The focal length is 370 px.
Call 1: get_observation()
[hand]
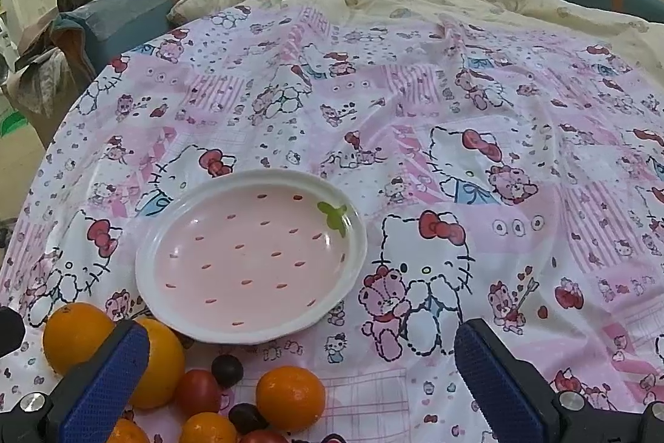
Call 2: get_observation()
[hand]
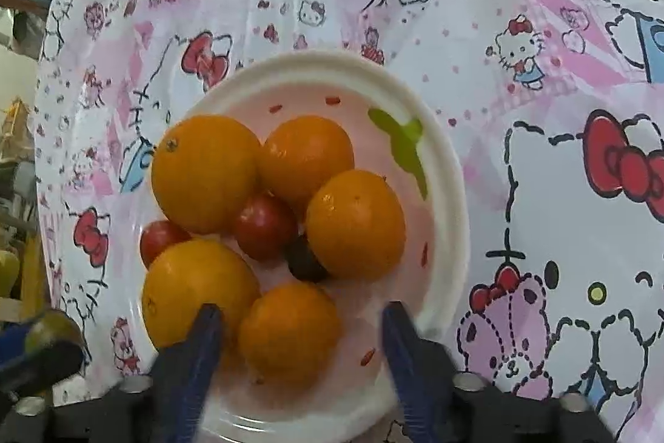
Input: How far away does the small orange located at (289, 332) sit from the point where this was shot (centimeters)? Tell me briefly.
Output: I'd estimate 13.4 cm.
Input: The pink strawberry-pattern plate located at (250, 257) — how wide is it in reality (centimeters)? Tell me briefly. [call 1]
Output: Probably around 19.5 cm.
